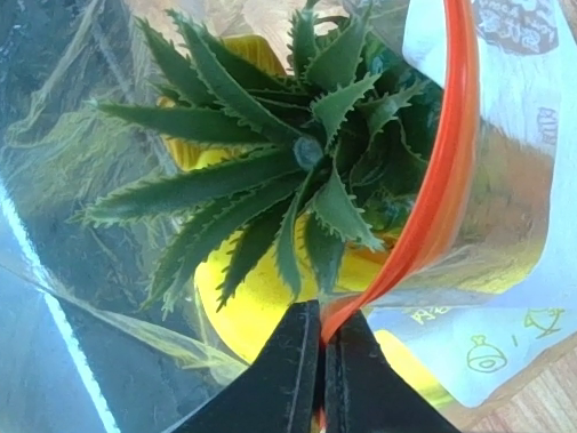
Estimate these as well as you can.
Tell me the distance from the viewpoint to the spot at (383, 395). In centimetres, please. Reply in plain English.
The depth is 9.4 cm.
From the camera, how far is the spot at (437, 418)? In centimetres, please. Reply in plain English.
The camera is 8.9 cm from the spot at (437, 418).
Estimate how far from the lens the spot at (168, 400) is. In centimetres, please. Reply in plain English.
44.3 cm, roughly.
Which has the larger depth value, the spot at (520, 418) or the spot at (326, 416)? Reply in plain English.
Probably the spot at (520, 418).
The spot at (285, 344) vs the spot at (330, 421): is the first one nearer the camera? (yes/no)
No
